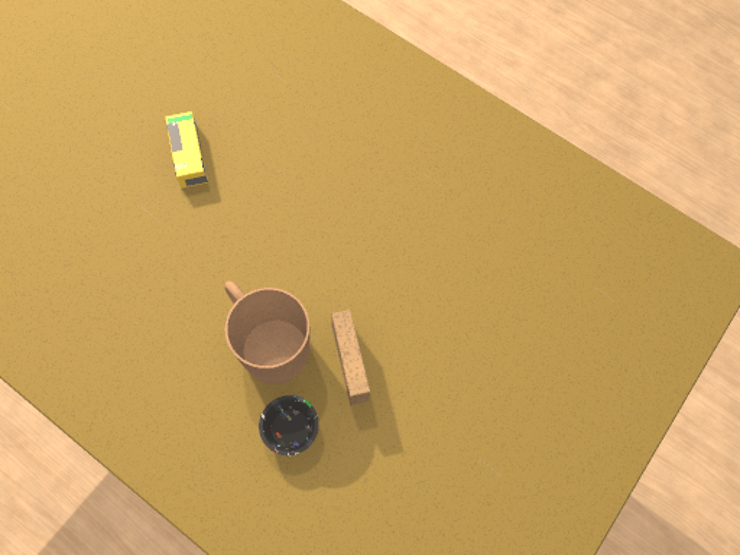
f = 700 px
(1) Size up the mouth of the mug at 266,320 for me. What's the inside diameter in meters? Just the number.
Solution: 0.074
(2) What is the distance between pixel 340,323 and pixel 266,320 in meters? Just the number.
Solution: 0.087
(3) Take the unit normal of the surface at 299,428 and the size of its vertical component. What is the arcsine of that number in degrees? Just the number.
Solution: 89
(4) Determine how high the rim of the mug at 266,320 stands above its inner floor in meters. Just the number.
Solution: 0.081
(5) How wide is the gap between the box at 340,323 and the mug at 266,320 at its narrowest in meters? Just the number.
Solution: 0.025
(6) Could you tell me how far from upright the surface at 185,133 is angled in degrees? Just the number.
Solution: 90
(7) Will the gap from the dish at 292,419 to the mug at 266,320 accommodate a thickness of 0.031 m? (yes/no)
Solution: no
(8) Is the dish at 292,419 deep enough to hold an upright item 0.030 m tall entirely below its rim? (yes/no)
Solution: no
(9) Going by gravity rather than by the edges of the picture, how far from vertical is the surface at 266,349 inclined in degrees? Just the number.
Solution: 90
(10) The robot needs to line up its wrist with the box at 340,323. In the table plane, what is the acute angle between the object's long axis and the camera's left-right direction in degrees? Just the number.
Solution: 76
